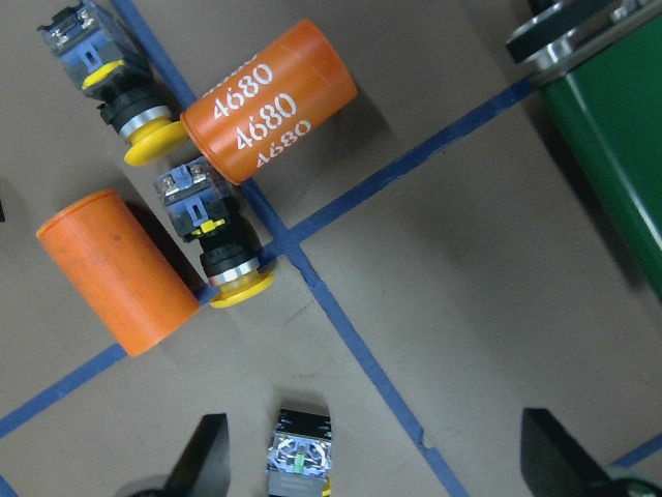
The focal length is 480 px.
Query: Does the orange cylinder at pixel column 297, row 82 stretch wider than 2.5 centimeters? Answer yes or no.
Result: Yes.
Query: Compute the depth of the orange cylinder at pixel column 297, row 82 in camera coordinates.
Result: 9.0 inches.
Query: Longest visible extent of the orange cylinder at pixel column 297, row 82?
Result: 3.1 inches.
